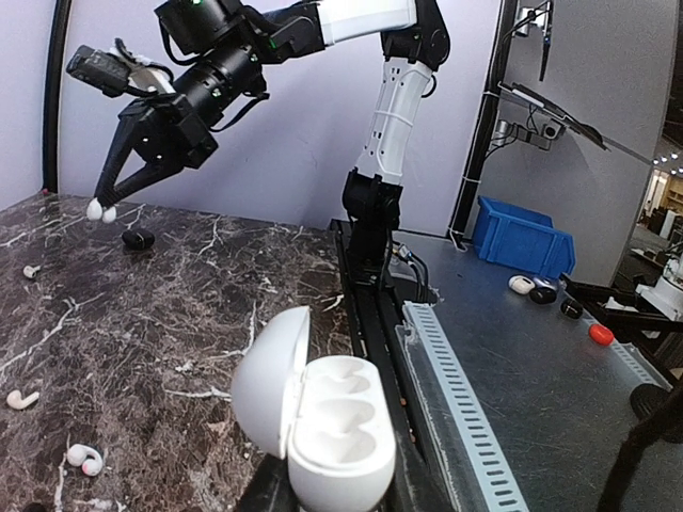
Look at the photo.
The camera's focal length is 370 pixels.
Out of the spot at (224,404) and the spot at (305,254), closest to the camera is the spot at (224,404).
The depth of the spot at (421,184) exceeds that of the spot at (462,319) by 12.1 inches.
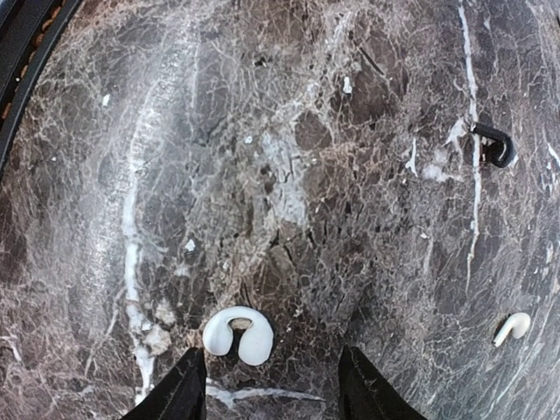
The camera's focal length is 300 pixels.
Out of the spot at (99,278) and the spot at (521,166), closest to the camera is the spot at (99,278).
